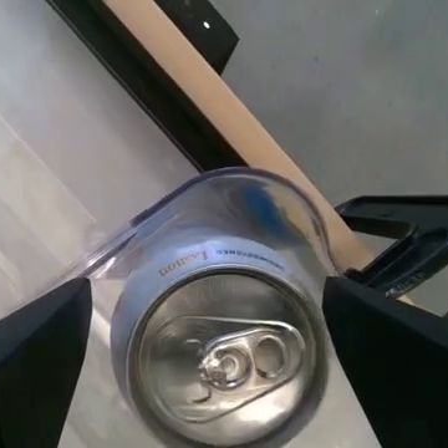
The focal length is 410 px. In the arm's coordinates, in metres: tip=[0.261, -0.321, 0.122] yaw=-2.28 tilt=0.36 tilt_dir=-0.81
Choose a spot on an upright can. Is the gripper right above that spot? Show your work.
Upright can: at (219, 351)
Spot straight below the gripper: (213, 292)
Gap right in the picture: about -0.002 m
Gap up in the picture: about -0.011 m
Picture right, in the arm's axes = (cos(yaw), sin(yaw)) = (cos(-2.28), sin(-2.28)) = (-0.651, -0.759)
Picture up, in the arm's axes = (-sin(yaw), cos(yaw)) = (0.759, -0.651)
Move = gap right * picture right + gap up * picture up = -0.002 * (-0.651, -0.759) + (-0.011) * (0.759, -0.651) = (-0.007, 0.009) m
Target = tip + move = (0.261, -0.321) + (-0.007, 0.009) = (0.254, -0.312) m
Length of the move = sqrt((-0.007)^2 + 0.009^2) = 0.011 m
Lined up (within 0.02 m)? 0.011 < 0.02, so yes
